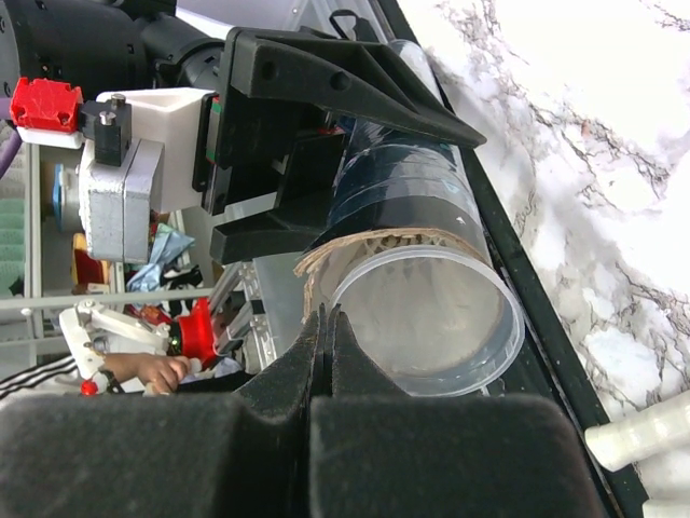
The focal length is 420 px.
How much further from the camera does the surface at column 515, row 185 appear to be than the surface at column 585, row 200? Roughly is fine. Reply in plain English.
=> From the camera, the surface at column 515, row 185 is more distant than the surface at column 585, row 200 by 49 mm.
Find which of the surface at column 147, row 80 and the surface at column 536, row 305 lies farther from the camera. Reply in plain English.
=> Given the surface at column 147, row 80 and the surface at column 536, row 305, the farther one from the lens is the surface at column 536, row 305.
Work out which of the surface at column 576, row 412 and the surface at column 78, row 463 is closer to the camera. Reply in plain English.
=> Between the surface at column 78, row 463 and the surface at column 576, row 412, the nearer to the camera turns out to be the surface at column 78, row 463.
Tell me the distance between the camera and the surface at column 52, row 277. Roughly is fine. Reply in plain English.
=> Relative to the camera, the surface at column 52, row 277 sits at a depth of 1930 mm.
